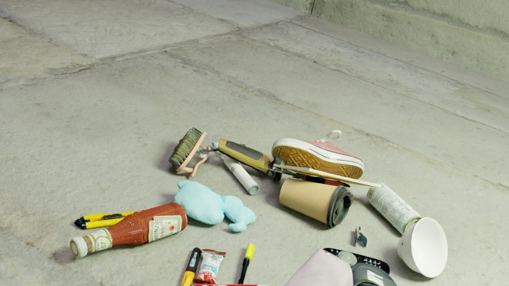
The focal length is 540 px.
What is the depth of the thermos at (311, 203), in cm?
116.5
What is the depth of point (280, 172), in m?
1.216
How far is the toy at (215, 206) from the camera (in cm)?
108.2
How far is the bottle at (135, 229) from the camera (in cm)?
94.8
